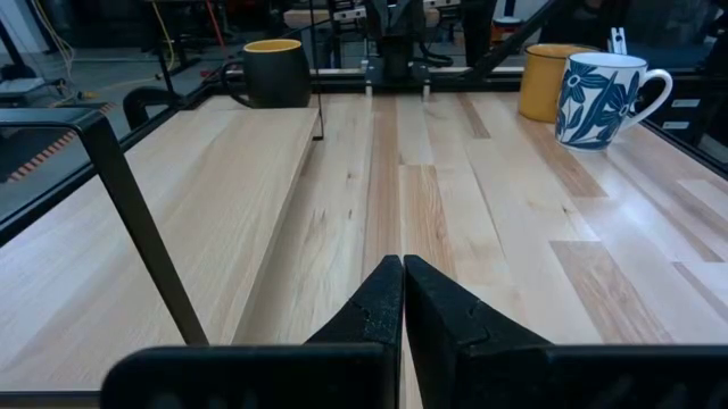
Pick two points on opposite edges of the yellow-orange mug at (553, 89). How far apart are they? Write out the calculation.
True size ≈ 12.5 cm
Edge pixels: (549, 122), (560, 44)
Size in pixels = √((560 - 549)² + (122 - 44)²) = 79 px
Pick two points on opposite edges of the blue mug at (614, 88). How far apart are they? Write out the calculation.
True size ≈ 10.8 cm
Edge pixels: (608, 143), (619, 54)
Size in pixels = √((619 - 608)² + (143 - 54)²) = 90 px
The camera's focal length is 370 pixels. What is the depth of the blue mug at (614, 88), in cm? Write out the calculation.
Depth = focal length × true size / size in pixels = 370 × 10.8 / 90 = 44.4 cm
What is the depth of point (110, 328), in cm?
21.1
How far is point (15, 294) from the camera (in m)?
0.236
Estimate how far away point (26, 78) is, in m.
3.434
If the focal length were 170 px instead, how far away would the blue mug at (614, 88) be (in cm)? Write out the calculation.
Depth = focal length × true size / size in pixels = 170 × 10.8 / 90 = 20.4 cm
